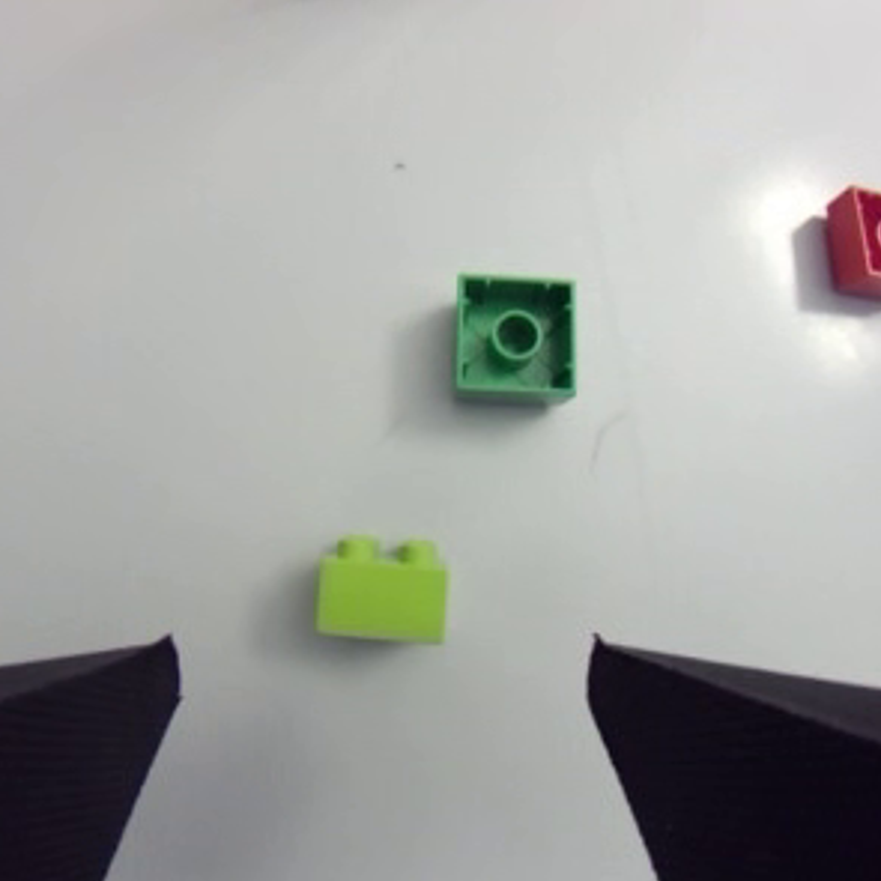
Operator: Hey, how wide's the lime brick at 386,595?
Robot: 21 mm
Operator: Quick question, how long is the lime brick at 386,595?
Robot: 31 mm
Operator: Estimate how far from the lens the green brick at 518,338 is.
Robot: 181 mm
